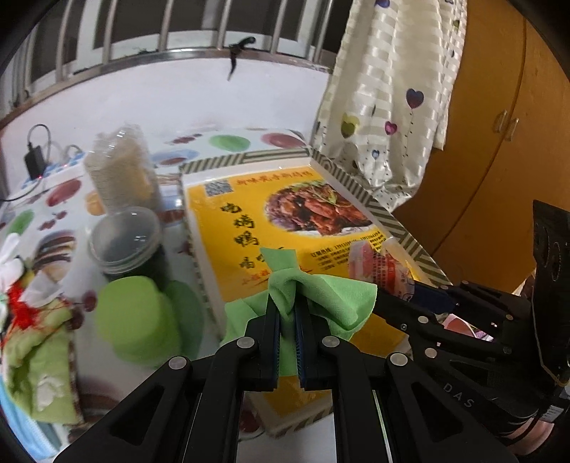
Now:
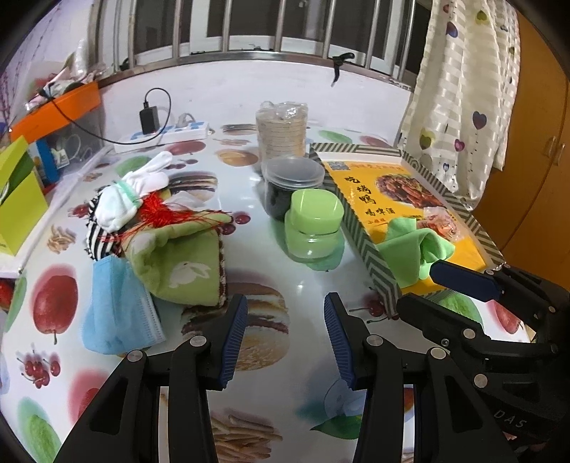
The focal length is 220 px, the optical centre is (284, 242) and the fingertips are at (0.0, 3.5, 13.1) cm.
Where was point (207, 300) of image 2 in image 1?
[70, 419]
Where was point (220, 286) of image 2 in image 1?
[74, 405]
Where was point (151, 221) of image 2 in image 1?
[17, 322]
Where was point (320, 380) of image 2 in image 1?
out of view
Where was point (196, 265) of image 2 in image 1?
[52, 379]
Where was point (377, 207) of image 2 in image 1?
[259, 251]
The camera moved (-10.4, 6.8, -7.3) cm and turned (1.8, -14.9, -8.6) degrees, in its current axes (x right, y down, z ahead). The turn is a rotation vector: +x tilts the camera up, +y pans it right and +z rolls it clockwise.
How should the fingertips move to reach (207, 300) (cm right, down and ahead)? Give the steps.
Match in image 1: (70, 419)
Lens distortion: too large to triangulate
Estimated depth ~ 17.0 cm
Right of the camera ~ -6.3 cm
Down from the camera ~ 4.8 cm
Offset = (right, down, depth) - fingertips = (-6.3, 4.8, 17.0) - (0.0, 3.5, 13.1) = (-6.3, 1.3, 3.9) cm
Between the fingers? no
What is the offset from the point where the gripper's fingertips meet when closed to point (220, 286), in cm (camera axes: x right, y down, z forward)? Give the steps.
Match in image 1: (74, 405)
Lens distortion: too large to triangulate
Estimated depth ~ 18.2 cm
Right of the camera ~ -5.5 cm
Down from the camera ~ 3.9 cm
Offset = (right, down, depth) - fingertips = (-5.5, 3.9, 18.2) - (0.0, 3.5, 13.1) = (-5.5, 0.4, 5.1) cm
Between the fingers? no
